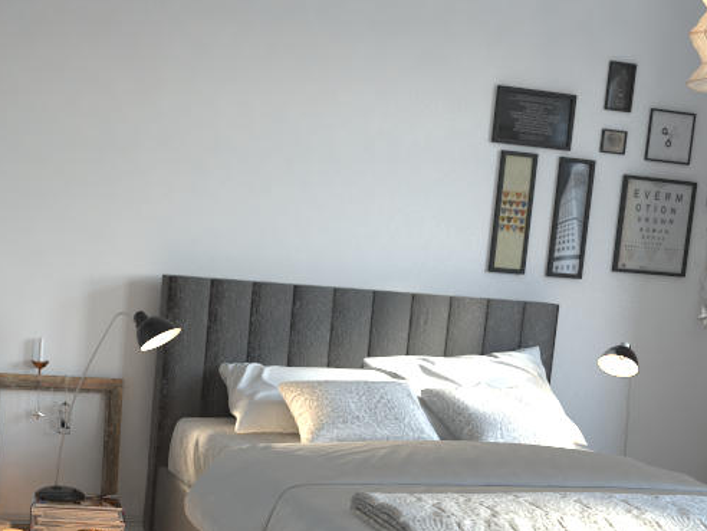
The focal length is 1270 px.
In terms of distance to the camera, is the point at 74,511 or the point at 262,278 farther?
the point at 262,278

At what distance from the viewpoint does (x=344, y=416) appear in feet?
14.1

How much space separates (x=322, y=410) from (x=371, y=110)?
1.44m

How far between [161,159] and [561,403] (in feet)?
6.75

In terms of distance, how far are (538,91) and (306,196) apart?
3.60 ft

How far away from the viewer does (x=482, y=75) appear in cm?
539

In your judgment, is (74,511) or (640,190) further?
(640,190)

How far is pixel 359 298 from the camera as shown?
16.6 ft

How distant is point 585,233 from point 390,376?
4.06ft

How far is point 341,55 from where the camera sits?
203 inches

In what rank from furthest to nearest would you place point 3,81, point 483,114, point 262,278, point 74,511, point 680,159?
point 680,159 > point 483,114 > point 262,278 > point 3,81 > point 74,511

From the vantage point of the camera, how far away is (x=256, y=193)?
504 centimetres

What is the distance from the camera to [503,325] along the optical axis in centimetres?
530

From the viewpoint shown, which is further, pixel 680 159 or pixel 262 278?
pixel 680 159

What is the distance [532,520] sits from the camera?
3182 mm

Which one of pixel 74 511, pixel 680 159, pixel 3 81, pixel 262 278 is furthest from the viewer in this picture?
pixel 680 159

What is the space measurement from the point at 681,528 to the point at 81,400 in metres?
2.43

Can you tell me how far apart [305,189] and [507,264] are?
0.96m

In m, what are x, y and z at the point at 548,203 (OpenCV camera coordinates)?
(0.82, -0.25, 5.54)

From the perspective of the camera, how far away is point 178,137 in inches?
193

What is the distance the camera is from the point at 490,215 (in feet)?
17.8

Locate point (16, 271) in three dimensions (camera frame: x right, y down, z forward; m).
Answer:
(-1.26, 0.02, 4.70)

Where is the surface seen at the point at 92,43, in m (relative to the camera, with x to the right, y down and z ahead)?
(-0.97, -0.82, 4.77)
